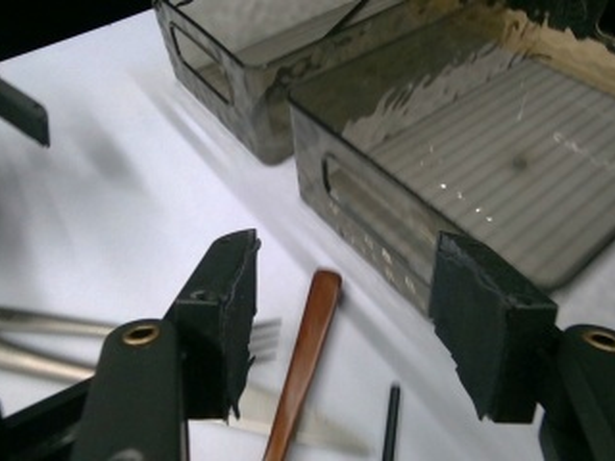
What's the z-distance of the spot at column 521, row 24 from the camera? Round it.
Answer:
I'd say 12in.
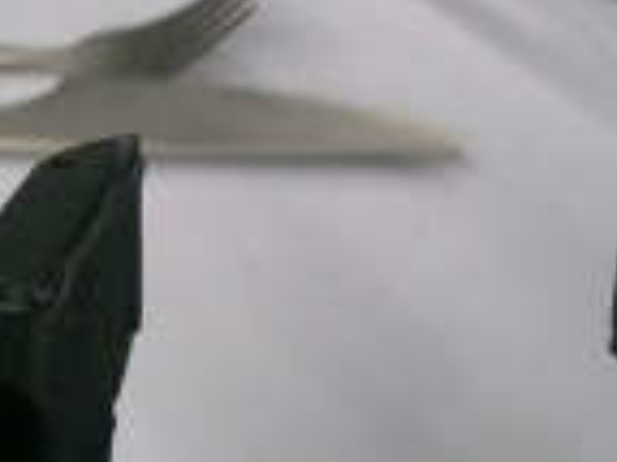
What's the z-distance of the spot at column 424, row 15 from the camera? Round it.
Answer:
I'd say 9in.
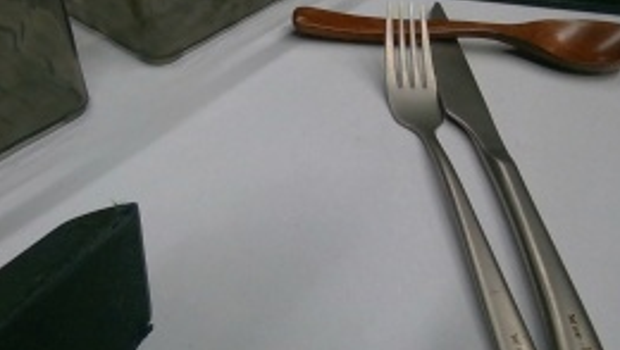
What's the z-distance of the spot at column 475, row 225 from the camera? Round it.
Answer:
I'd say 7in.
